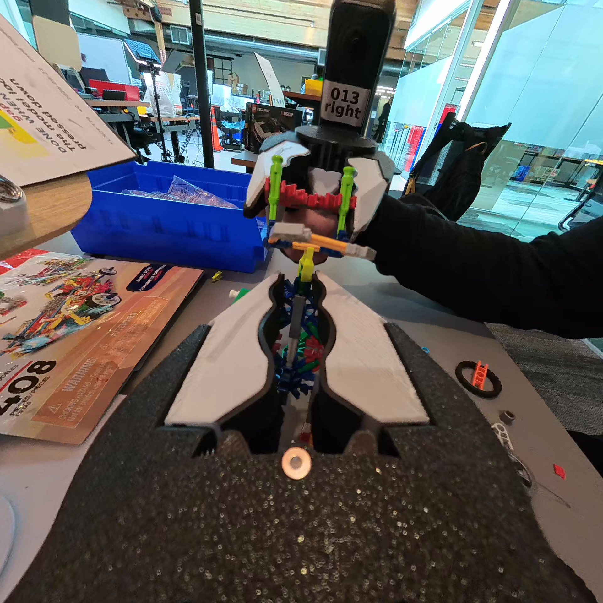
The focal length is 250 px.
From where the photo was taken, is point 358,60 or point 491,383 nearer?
point 358,60

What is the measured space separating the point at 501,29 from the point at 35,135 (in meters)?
4.57

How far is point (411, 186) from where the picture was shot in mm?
1598

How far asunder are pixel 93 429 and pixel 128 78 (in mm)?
5369

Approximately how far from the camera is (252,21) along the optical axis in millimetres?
4918

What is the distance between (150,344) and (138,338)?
1.4cm

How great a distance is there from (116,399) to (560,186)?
197.18 inches

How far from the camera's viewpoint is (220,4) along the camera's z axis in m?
4.76

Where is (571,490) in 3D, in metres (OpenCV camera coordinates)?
(0.217, 0.151, 0.203)

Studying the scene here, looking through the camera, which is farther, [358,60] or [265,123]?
[265,123]

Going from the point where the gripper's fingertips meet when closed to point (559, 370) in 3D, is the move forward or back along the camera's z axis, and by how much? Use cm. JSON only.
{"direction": "forward", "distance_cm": 120.1}

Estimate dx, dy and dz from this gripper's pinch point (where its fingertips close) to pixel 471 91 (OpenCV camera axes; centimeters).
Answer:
(207.9, -254.3, 293.6)

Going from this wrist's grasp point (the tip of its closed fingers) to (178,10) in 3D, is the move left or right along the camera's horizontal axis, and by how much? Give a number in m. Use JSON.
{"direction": "left", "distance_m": 2.377}

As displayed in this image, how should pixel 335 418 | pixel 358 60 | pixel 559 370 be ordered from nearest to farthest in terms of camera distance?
pixel 335 418, pixel 358 60, pixel 559 370

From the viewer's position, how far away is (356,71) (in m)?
0.20

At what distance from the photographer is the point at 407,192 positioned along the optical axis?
62.45 inches

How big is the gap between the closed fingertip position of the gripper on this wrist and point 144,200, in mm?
289

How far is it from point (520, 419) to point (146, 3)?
7.89 m

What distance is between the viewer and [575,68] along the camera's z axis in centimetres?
216.1

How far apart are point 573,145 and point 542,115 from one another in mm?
449

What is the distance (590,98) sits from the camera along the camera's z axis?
2.05 m

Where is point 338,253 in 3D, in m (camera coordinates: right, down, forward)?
(0.019, -0.025, 0.131)

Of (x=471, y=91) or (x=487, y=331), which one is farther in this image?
(x=471, y=91)

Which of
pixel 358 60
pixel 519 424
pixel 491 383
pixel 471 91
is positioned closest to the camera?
pixel 358 60

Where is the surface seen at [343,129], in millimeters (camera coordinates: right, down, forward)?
(39, -160, 235)

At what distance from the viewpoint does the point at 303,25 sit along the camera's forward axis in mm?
4978

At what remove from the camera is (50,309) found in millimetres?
279
